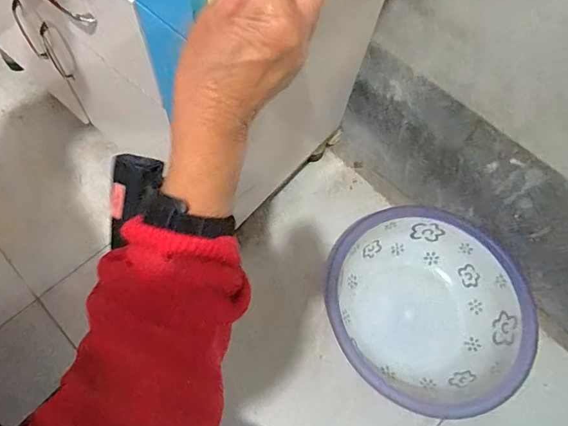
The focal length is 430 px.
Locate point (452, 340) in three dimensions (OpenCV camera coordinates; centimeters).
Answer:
(29.2, 22.2, 76.1)

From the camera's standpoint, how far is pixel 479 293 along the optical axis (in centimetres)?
76.5

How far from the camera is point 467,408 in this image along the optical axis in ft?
2.049

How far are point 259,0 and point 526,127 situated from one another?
494mm

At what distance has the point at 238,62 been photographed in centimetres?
25.0

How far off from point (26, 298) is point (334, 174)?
0.620 metres

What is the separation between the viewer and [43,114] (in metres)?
0.880

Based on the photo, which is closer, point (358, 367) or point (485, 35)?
point (485, 35)

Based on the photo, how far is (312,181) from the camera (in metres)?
0.870

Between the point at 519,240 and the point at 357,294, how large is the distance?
0.282 meters

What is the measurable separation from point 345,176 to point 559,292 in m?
0.422

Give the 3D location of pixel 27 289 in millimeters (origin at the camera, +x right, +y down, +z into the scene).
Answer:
(-454, 136, 738)

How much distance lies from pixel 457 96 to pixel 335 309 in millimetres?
369

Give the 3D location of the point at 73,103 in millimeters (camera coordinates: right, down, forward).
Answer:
(-442, -229, 876)

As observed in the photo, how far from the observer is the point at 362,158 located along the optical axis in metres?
0.898

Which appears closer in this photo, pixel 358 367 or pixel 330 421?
pixel 358 367

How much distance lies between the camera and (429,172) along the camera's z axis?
784mm

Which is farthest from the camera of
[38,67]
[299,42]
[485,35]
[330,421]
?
[38,67]

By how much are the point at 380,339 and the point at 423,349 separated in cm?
7.7

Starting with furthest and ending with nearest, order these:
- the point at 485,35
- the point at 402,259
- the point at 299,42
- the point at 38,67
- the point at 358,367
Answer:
the point at 38,67 → the point at 402,259 → the point at 358,367 → the point at 485,35 → the point at 299,42

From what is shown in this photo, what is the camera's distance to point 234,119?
266 millimetres

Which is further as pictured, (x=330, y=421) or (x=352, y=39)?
(x=330, y=421)

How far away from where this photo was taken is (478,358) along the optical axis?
73.2 centimetres
